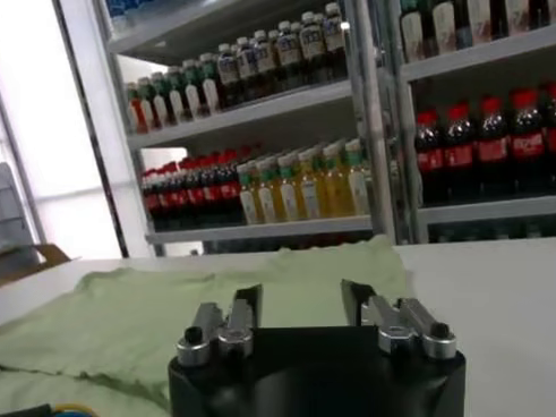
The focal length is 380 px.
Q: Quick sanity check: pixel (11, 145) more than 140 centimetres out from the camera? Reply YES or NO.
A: YES
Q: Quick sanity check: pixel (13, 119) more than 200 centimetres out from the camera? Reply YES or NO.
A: YES
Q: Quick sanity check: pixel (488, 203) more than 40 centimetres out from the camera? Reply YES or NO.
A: YES
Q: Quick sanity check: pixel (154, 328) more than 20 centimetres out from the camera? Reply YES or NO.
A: YES
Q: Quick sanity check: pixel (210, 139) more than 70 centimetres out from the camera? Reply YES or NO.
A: YES
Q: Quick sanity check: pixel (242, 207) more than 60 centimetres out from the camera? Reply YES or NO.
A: YES
